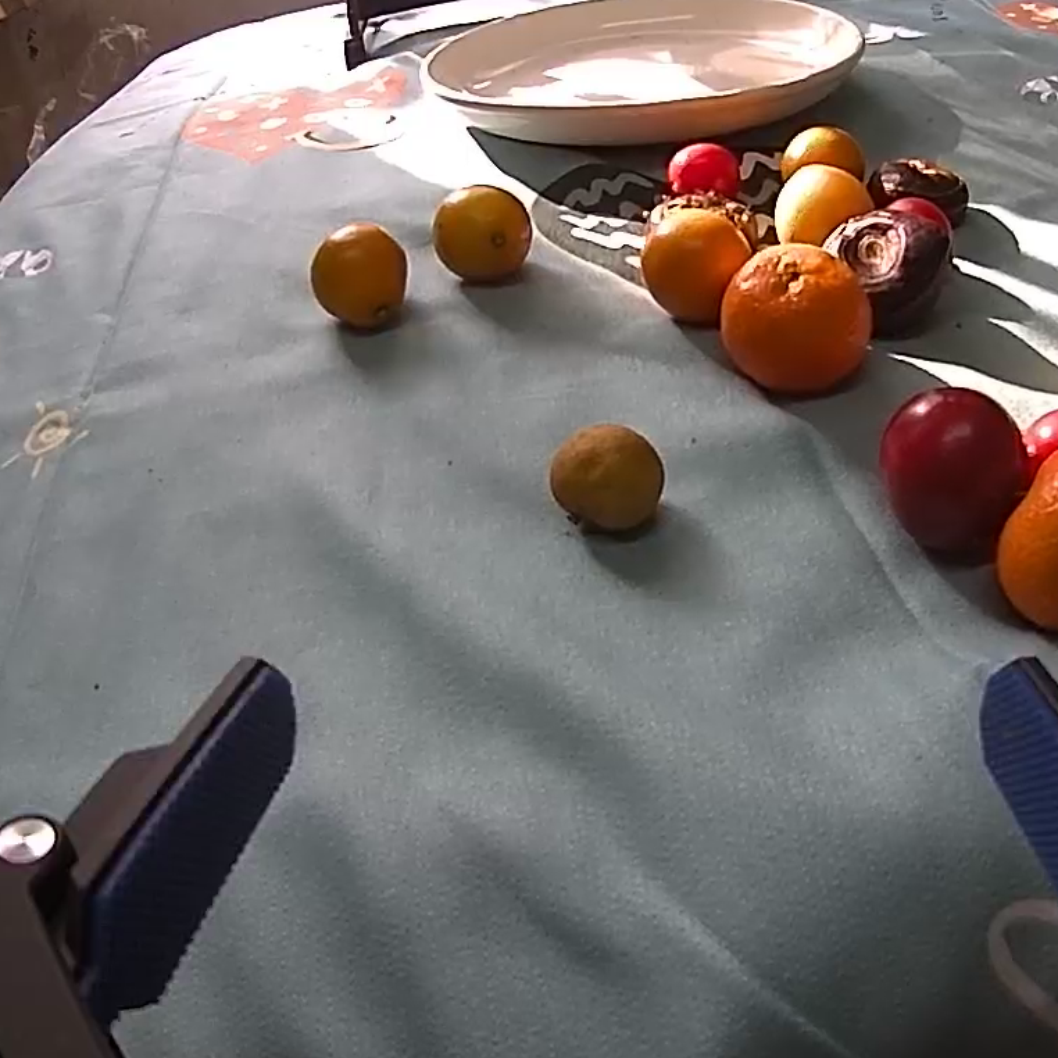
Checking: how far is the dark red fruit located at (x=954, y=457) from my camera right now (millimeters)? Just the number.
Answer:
191
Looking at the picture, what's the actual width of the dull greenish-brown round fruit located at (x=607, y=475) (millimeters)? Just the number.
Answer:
29
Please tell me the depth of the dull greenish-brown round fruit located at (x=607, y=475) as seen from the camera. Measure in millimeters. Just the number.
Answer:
214
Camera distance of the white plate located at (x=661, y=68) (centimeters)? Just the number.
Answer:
50.3
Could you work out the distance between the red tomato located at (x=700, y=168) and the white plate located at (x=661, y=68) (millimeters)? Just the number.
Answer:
192
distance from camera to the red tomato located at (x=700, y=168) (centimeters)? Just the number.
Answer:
34.8
